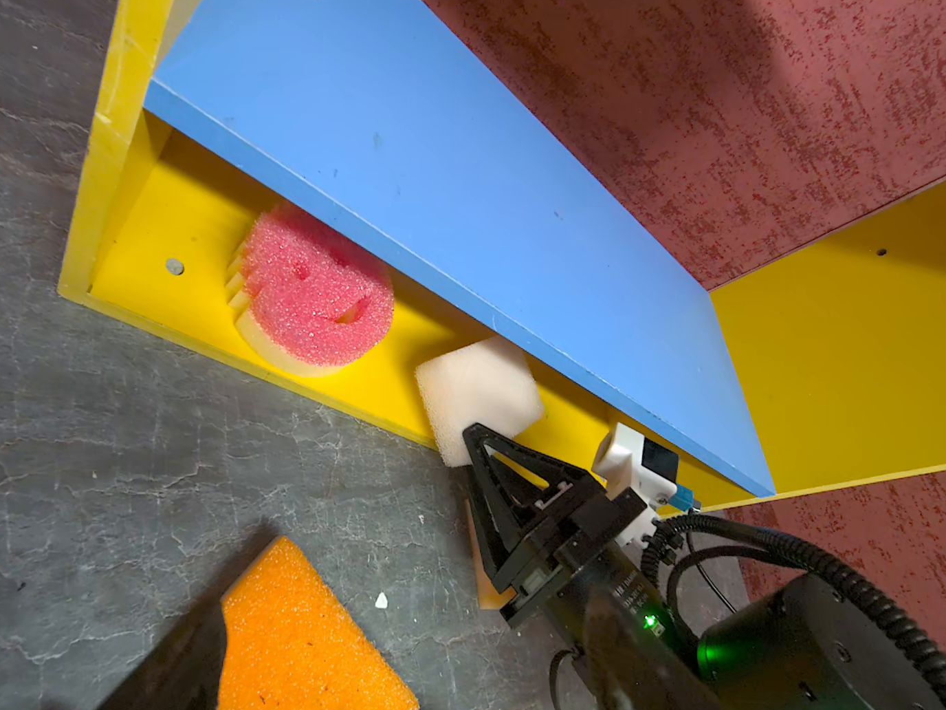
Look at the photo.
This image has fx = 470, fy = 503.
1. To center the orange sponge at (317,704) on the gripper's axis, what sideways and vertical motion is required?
left by 0.041 meters, down by 0.150 meters
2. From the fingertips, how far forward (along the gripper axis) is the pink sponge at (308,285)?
0.202 meters
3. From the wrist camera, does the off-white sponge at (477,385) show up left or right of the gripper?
right
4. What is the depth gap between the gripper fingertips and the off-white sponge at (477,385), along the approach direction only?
0.226 meters
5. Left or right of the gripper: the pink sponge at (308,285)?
left
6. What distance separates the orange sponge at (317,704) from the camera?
0.220 meters
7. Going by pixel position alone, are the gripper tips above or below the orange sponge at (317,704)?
above
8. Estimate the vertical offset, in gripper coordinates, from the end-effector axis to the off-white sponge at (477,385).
down by 0.081 meters
